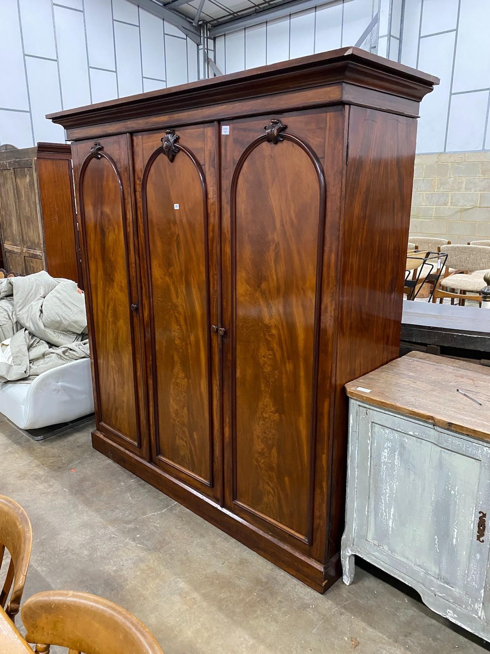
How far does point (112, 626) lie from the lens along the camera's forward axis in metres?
0.89

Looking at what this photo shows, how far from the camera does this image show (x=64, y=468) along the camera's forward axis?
2.92 m

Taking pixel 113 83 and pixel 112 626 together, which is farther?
pixel 113 83

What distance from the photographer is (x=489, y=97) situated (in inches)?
236

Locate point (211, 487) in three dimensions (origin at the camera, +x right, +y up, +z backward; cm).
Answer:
(-16, -78, -237)

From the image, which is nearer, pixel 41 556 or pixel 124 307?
pixel 41 556

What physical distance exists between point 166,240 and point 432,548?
5.46ft

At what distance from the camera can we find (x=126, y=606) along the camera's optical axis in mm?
1917

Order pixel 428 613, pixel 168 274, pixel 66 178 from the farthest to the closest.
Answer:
pixel 66 178 > pixel 168 274 > pixel 428 613

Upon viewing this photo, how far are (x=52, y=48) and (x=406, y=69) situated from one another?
637 cm

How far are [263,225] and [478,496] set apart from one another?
1.18 m

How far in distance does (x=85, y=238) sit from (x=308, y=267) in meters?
1.60

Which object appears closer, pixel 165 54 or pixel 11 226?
pixel 11 226

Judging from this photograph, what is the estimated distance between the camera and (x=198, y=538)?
2.30m

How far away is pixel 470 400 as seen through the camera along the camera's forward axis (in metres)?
1.69

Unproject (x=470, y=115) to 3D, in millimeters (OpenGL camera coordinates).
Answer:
(2875, 2697, -6215)

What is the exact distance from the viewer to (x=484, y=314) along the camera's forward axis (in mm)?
2469

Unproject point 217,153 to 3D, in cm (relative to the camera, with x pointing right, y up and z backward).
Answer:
(-11, 70, -195)

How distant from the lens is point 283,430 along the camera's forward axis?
1976 mm

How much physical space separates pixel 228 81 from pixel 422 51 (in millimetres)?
5874

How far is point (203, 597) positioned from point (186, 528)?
17.2 inches

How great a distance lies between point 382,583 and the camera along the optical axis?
2029mm

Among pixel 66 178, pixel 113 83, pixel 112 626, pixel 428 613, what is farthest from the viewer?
pixel 113 83
